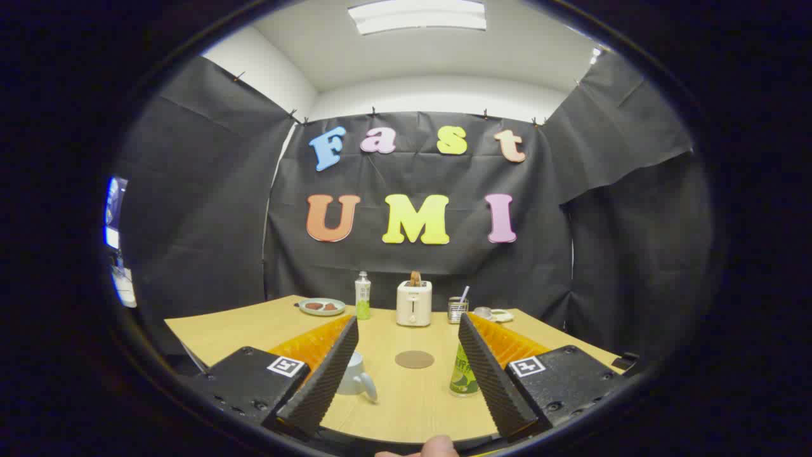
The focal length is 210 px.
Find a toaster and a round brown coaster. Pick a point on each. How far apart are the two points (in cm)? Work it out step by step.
Toaster: at (414, 303), depth ~ 67.4 cm
Round brown coaster: at (414, 360), depth ~ 40.6 cm
Gap in the image plane ~ 7.4 cm
Depth gap = 67.4 - 40.6 = 26.8 cm
Distance = sqrt(gap in the image plane**2 + depth gap**2) = sqrt(7.4**2 + 26.8**2) = 27.8 cm
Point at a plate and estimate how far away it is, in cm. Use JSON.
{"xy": [321, 306], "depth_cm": 75.6}
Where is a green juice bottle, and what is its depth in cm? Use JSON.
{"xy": [464, 377], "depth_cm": 23.7}
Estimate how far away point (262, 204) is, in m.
1.01
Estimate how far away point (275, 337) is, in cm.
40.2
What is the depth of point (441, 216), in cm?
104.4
